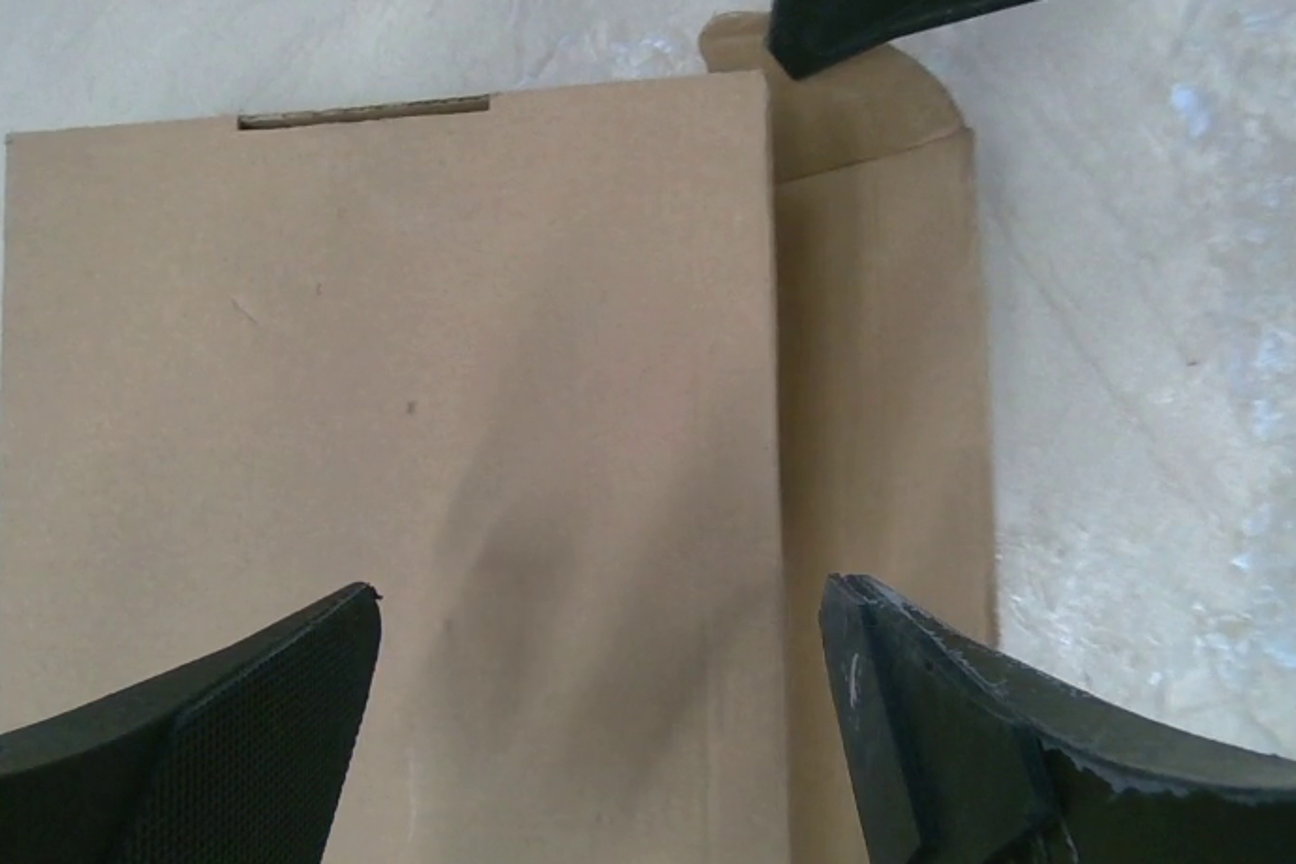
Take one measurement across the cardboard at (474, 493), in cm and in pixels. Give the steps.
Physical size: about 17.7 cm
Endpoints: (3, 506), (776, 486)
Size in the image = sqrt((776 - 3)^2 + (506 - 486)^2) = 773 px
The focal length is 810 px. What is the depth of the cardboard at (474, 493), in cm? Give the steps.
Depth = focal length * physical size / size in the image = 810 * 17.7 / 773 = 18.5 cm
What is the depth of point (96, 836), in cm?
7.0
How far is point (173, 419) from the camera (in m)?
0.181
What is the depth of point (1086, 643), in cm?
21.7
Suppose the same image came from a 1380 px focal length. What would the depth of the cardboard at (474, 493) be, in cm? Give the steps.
Depth = focal length * physical size / size in the image = 1380 * 17.7 / 773 = 31.6 cm
